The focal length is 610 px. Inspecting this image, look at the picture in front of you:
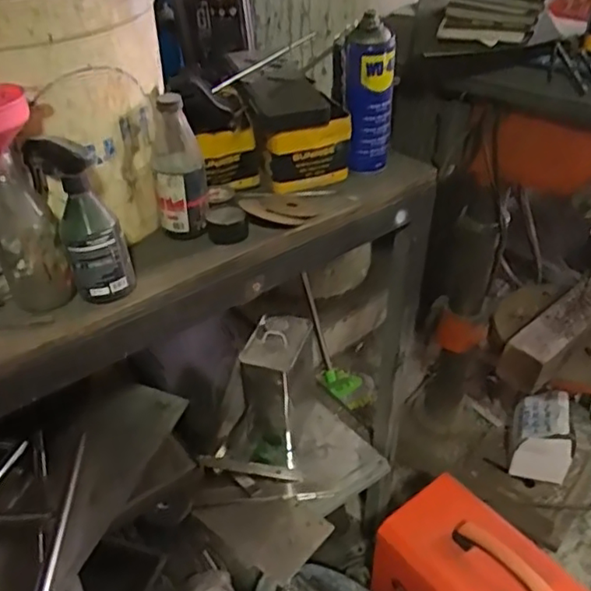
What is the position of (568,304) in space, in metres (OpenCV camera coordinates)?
(0.560, 0.020, 1.278)

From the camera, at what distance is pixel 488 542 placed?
1.125 meters

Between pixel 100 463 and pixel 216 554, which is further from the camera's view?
pixel 216 554

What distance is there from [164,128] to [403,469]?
129.4 centimetres

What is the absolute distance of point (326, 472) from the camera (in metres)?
1.280

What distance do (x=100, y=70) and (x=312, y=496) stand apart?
0.880 metres

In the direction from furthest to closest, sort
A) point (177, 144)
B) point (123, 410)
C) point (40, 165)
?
point (123, 410) > point (177, 144) > point (40, 165)

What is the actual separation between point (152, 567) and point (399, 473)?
89.0cm

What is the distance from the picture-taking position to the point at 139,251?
76.9 cm

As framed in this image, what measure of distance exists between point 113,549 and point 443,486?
644mm

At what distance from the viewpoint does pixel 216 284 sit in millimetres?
734

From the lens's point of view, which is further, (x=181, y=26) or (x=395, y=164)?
(x=181, y=26)

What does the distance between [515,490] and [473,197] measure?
756 millimetres

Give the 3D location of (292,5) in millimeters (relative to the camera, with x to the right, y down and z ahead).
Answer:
(-8, -706, 1518)

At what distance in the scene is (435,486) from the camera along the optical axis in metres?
1.231

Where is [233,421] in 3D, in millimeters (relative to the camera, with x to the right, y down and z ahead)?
(-142, 288, 1388)

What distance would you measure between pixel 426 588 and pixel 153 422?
0.652 metres

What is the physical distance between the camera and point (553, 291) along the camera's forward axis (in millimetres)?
1491

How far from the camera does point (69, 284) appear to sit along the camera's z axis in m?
0.669

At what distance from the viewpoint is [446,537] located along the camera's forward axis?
3.845ft

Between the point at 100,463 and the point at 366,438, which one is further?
the point at 366,438

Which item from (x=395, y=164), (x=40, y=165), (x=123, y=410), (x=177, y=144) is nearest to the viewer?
(x=40, y=165)

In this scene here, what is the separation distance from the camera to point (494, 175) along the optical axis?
1211mm
